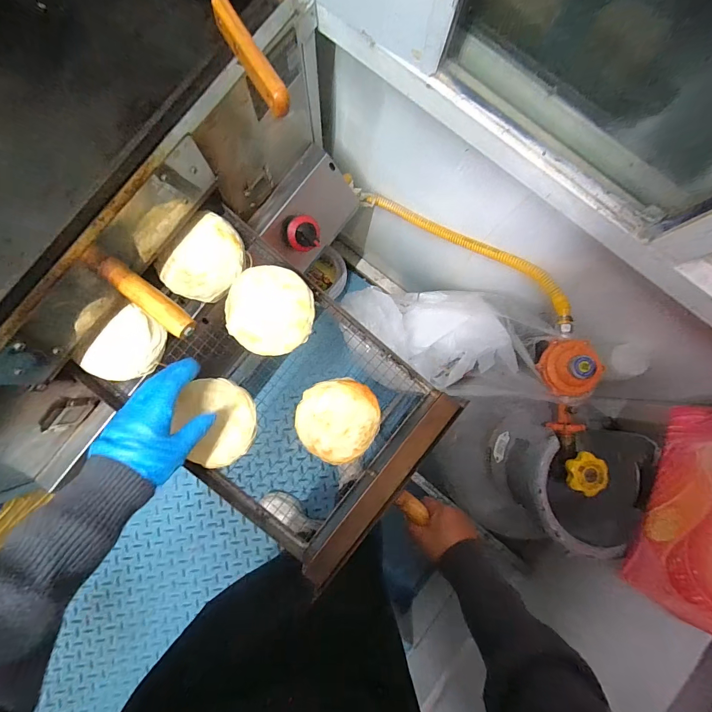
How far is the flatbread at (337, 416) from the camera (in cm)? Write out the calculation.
Edge pixels: (337, 378), (337, 466)
Actual size ≈ 11.4 cm
Apparent size = 466 - 378 = 88 px
Focal length ≈ 360 px
Distance = focal length · actual size / apparent size = 360 · 11.4 / 88 = 46.6 cm
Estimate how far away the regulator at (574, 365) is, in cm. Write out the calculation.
Edge pixels: (535, 368), (604, 368)
Actual size ≈ 10.3 cm
Apparent size = 604 - 535 = 69 px
Distance = focal length · actual size / apparent size = 360 · 10.3 / 69 = 53.7 cm
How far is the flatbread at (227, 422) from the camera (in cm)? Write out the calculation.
Edge pixels: (212, 377), (212, 469)
Actual size ≈ 11.5 cm
Apparent size = 469 - 377 = 92 px
Distance = focal length · actual size / apparent size = 360 · 11.5 / 92 = 45.0 cm
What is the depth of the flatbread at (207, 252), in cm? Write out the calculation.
Edge pixels: (229, 222), (173, 293)
Actual size ≈ 11.9 cm
Apparent size = √((229 - 173)² + (293 - 222)²) = 90 px
Distance = focal length · actual size / apparent size = 360 · 11.9 / 90 = 47.6 cm
